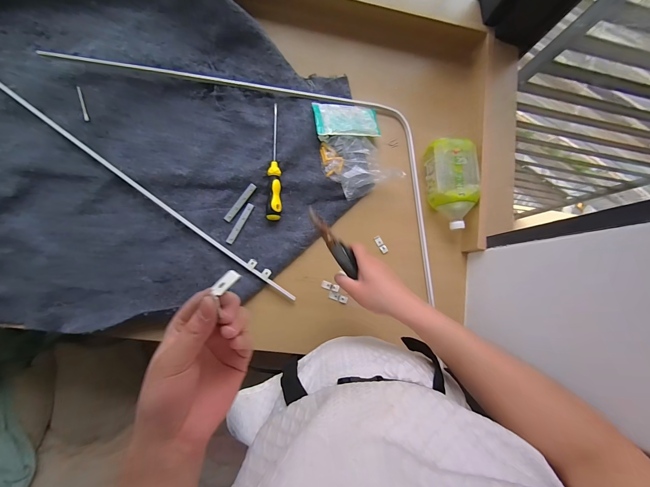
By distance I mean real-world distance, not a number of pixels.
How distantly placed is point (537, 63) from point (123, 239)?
1.12 metres

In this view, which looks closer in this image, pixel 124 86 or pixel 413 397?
pixel 413 397

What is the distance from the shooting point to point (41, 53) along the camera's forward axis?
1.716 ft

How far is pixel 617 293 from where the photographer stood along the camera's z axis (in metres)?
0.37

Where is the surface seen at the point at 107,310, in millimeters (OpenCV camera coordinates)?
(-413, 127, 537)

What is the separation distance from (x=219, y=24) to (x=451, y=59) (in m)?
0.55

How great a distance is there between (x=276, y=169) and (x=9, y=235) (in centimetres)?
51.1

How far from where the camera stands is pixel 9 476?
67.4cm

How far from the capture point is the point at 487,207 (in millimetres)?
596

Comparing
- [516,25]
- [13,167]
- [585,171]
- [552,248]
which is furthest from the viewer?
[585,171]

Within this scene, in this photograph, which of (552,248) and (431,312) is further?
(552,248)

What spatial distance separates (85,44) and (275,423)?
0.78 metres

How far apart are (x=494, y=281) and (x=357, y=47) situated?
0.70 meters

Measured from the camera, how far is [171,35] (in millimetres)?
582

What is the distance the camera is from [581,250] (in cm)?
40.8

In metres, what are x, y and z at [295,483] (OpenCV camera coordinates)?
(-0.022, 0.178, 0.207)

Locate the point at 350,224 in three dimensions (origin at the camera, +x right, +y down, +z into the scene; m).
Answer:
(0.057, -0.042, 0.622)

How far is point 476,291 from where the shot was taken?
60.4cm

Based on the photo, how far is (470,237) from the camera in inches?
24.30

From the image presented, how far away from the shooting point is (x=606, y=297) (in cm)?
38.3

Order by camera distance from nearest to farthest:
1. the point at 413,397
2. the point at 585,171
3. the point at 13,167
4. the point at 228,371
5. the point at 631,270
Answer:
the point at 228,371 → the point at 413,397 → the point at 631,270 → the point at 13,167 → the point at 585,171

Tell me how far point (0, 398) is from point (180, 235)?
731 mm

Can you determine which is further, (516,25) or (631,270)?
(516,25)
